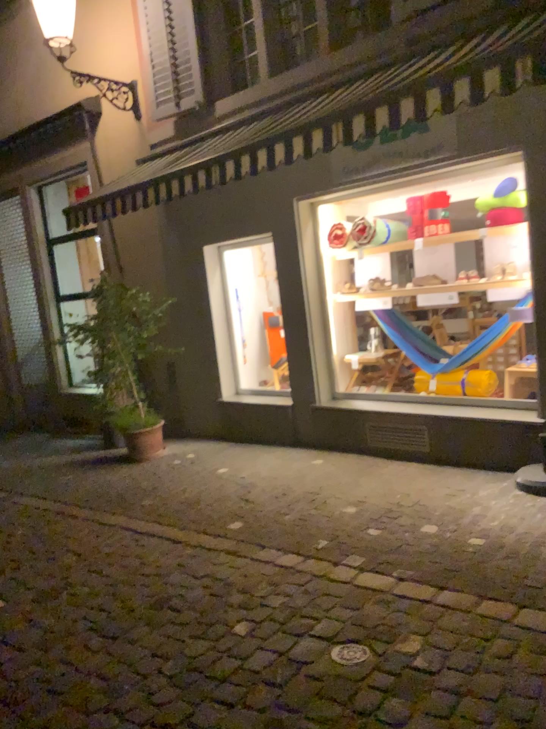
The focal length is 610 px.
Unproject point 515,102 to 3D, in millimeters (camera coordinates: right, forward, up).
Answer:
(1694, 4250, 1768)

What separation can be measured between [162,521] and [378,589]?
2009mm

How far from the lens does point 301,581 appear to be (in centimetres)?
341

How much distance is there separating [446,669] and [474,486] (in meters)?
2.03

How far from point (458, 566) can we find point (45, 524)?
10.8 feet

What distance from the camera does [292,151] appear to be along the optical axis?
4152 mm

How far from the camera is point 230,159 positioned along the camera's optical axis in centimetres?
460

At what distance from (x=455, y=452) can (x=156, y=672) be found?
121 inches

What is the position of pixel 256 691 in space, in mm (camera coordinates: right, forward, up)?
(-64, 2496, -1371)

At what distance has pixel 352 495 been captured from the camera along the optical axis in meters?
4.56

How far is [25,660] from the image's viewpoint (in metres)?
2.95

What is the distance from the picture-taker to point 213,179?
4805mm

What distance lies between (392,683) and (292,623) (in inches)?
25.4

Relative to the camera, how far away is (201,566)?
3764 millimetres

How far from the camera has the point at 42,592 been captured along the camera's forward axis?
12.2 feet

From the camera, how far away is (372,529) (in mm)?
3934

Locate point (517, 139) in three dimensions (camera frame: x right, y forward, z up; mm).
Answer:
(1753, 4348, 1545)
